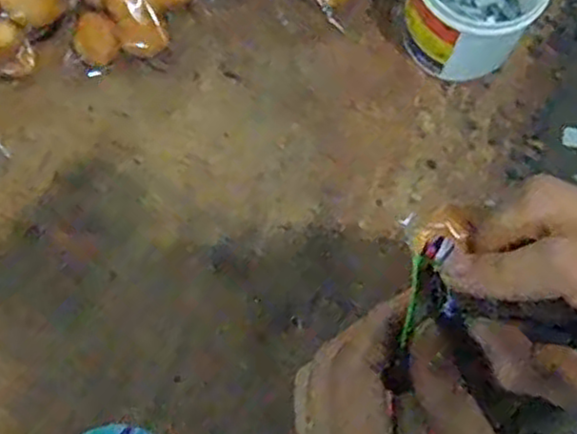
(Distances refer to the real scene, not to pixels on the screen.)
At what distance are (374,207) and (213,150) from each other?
0.509 ft

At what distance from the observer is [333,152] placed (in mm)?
659

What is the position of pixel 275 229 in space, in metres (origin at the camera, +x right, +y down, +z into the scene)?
(-0.011, 0.009, 0.649)

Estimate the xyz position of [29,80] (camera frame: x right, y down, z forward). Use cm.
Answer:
(-24.8, -13.1, 68.5)

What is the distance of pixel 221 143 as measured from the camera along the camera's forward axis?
66.4 cm

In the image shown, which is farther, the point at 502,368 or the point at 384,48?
the point at 384,48

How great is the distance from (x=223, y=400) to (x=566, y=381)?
1.253 feet

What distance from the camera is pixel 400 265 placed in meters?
0.636

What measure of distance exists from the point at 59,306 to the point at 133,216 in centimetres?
9.9

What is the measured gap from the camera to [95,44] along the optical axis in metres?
0.664

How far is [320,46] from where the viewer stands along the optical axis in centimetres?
67.1

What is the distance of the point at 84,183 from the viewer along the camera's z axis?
0.673 m

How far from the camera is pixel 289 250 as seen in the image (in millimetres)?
645

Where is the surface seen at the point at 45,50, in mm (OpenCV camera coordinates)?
(-233, -160, 682)

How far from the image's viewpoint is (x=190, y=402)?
2.069 ft

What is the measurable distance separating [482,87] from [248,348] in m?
0.314

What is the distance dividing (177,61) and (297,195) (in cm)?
17.0

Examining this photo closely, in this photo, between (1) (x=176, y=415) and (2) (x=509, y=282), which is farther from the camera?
(1) (x=176, y=415)

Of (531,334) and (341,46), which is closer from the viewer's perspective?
(531,334)

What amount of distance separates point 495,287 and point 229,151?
1.378ft

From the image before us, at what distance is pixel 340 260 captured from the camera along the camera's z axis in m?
0.637
